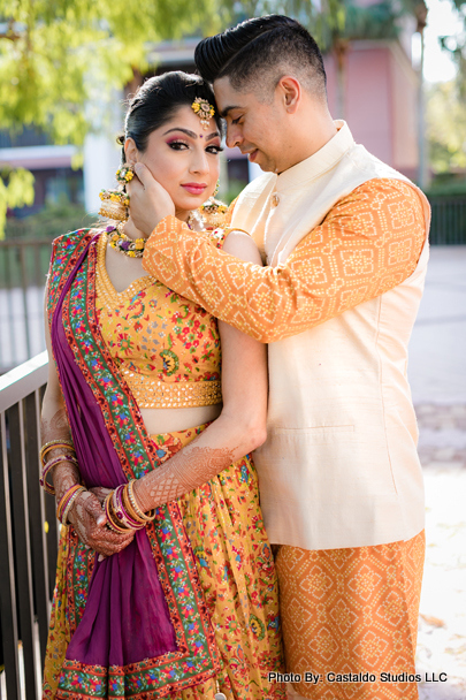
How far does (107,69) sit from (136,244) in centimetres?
658

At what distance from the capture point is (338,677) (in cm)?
187

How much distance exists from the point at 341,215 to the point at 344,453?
58 centimetres

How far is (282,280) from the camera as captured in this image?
167cm

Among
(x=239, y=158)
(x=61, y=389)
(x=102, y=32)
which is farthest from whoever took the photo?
(x=239, y=158)

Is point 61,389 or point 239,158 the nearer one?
point 61,389

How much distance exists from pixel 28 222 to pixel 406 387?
1995 cm

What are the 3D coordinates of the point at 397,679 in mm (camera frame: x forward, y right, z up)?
(1849, 413, -827)

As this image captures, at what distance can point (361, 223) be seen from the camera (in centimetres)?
172

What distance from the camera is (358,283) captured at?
1.73 m

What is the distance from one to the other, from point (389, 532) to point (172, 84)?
1273mm

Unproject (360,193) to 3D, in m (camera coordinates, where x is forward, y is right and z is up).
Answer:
(1.77, 0.31, 0.37)

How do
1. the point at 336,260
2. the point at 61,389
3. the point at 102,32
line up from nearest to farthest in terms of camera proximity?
the point at 336,260, the point at 61,389, the point at 102,32

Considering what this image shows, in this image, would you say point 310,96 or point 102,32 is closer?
point 310,96

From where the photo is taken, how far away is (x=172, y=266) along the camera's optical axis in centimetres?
171

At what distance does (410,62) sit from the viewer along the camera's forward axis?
109ft

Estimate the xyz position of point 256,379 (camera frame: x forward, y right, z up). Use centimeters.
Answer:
(182, 6, -7)

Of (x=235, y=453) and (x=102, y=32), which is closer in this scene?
(x=235, y=453)

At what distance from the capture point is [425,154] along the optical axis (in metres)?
24.1

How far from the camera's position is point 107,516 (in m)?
1.80

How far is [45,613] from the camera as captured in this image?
2.67m

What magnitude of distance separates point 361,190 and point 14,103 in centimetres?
633

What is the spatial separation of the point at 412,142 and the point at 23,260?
1093 inches
